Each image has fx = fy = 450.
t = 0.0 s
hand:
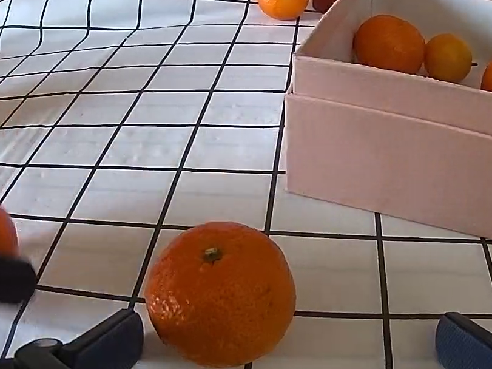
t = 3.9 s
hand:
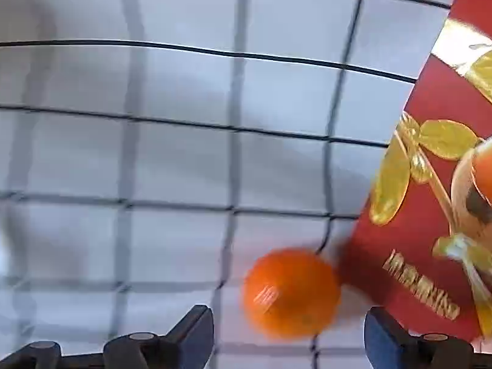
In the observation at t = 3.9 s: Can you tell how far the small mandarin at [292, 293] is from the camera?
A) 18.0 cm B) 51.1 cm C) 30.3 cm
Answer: A) 18.0 cm
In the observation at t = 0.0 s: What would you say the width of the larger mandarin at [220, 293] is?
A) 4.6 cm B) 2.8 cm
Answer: A) 4.6 cm
